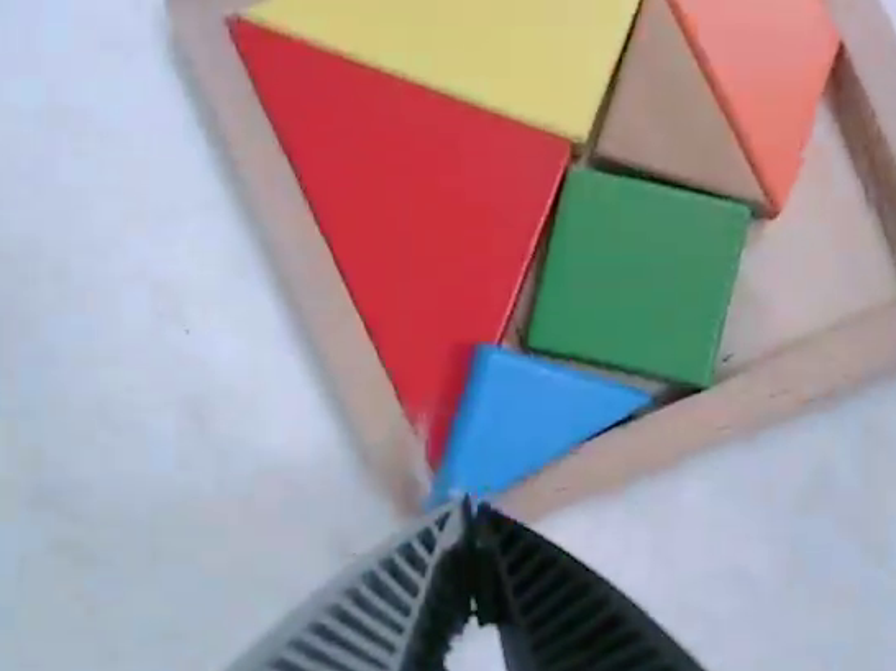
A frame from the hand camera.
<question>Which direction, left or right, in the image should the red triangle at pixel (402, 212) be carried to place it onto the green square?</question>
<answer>right</answer>
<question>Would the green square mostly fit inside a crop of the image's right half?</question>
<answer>yes</answer>
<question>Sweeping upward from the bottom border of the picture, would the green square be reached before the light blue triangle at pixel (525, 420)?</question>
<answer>no</answer>
